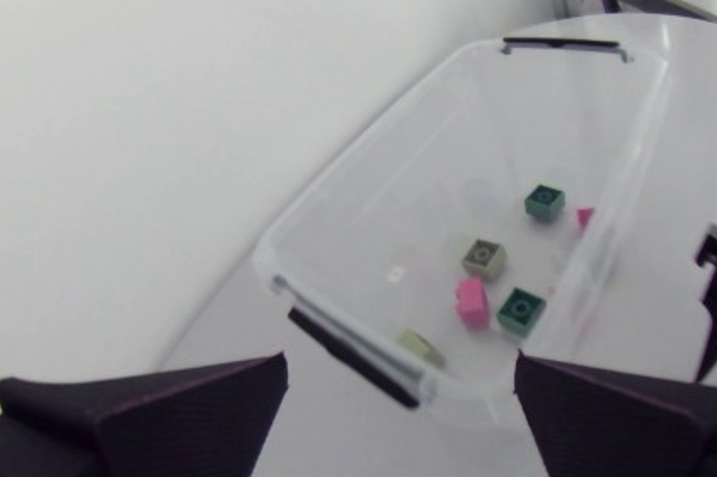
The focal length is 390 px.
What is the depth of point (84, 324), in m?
0.393
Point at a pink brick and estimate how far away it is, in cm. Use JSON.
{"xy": [474, 312], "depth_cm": 31.8}
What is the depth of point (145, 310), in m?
0.465
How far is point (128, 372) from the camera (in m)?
0.457
